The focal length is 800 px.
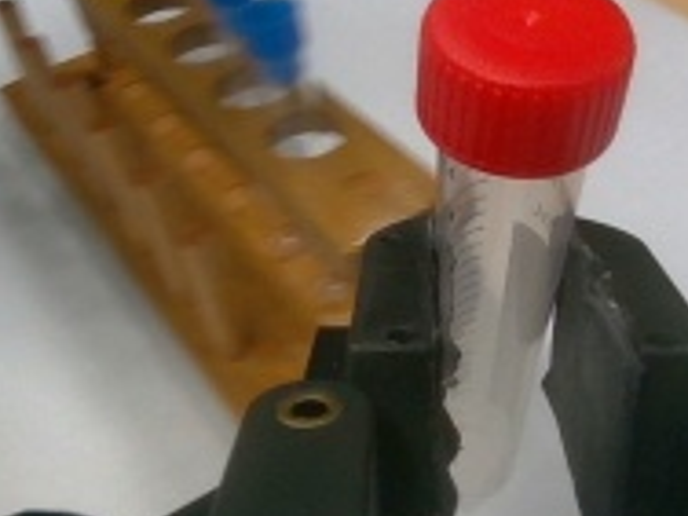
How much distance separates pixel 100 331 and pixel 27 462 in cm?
5.3

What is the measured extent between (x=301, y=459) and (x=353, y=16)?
389 millimetres

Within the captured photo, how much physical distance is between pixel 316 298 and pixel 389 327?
202mm

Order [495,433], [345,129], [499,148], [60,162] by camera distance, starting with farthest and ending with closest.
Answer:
[60,162]
[345,129]
[495,433]
[499,148]

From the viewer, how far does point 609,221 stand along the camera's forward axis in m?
0.313

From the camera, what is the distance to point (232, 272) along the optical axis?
28.9cm

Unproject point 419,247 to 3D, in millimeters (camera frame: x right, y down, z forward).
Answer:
(8, -1, 87)

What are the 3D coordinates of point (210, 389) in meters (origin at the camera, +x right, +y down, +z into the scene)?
(-0.044, 0.044, 0.275)

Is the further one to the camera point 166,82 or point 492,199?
point 166,82

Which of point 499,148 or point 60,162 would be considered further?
point 60,162

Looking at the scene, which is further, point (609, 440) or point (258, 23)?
point (258, 23)

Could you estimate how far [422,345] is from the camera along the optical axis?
0.241 ft

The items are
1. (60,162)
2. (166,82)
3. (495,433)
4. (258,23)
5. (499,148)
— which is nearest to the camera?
(499,148)

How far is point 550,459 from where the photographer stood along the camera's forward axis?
9.67 inches

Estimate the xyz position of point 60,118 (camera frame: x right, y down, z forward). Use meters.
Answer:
(-0.108, -0.054, 0.315)

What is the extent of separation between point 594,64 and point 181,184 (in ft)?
0.912

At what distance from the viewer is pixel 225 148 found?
23.3 centimetres

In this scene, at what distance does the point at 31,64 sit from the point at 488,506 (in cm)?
22.7

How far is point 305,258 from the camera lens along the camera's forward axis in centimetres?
29.1

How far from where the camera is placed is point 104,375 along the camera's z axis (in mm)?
283

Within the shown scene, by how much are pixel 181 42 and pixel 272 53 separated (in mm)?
74

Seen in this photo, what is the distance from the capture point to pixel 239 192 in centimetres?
31.9

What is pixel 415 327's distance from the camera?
76 mm
